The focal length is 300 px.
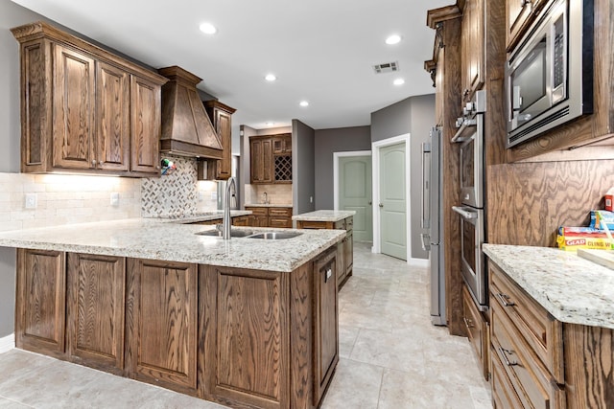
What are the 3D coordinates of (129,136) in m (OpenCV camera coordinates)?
(-1.74, -0.67, 2.89)

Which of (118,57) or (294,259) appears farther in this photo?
(118,57)

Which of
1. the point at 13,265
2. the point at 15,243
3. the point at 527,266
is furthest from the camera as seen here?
the point at 13,265

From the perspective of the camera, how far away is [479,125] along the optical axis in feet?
5.39

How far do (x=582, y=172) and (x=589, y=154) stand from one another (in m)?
0.15

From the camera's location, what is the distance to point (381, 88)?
4.32 meters

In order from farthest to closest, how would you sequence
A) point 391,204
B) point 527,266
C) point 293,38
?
1. point 391,204
2. point 293,38
3. point 527,266

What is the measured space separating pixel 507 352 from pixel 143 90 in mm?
3573

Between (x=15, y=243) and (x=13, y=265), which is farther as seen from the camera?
(x=13, y=265)

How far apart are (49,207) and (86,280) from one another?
1110 millimetres

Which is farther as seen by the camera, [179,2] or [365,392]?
[179,2]

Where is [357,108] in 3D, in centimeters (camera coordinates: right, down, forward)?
(91, -173, 533)

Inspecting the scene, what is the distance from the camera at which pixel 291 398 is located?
143cm

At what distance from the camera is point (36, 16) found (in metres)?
2.44

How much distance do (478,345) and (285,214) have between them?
4631mm

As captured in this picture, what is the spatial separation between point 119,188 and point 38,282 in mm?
1319

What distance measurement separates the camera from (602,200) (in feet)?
4.60

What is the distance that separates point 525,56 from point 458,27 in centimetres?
138

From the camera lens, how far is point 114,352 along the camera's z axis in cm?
183

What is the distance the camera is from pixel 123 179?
10.5 ft

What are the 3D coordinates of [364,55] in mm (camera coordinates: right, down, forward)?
(631, -1655, 3262)

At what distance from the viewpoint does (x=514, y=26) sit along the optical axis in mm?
1381

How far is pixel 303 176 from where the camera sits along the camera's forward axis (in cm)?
630
